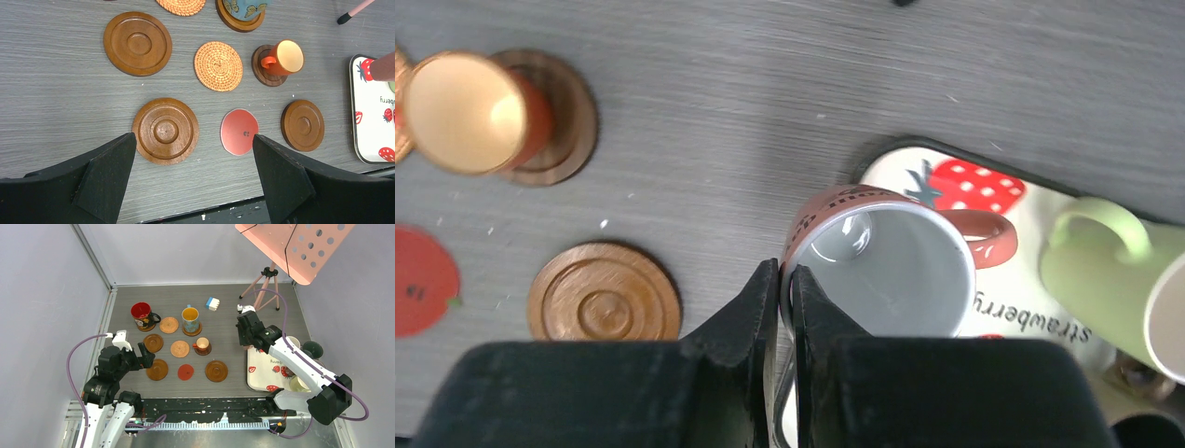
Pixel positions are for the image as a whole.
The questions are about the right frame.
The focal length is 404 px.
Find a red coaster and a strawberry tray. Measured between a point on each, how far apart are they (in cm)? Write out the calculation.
Red coaster: at (417, 280), depth ≈ 28.9 cm
Strawberry tray: at (1037, 213), depth ≈ 30.1 cm
Offset across the image ≈ 45.8 cm
Depth offset = 30.1 - 28.9 = 1.2 cm
Total distance = sqrt(offset across the image^2 + depth offset^2) = sqrt(45.8^2 + 1.2^2) = 45.8 cm
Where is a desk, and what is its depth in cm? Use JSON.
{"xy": [768, 112], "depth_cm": 28.2}
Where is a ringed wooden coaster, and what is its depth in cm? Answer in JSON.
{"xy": [604, 302], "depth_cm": 29.2}
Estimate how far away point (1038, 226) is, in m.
0.304
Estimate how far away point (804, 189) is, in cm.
29.3
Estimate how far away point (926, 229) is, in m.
0.149
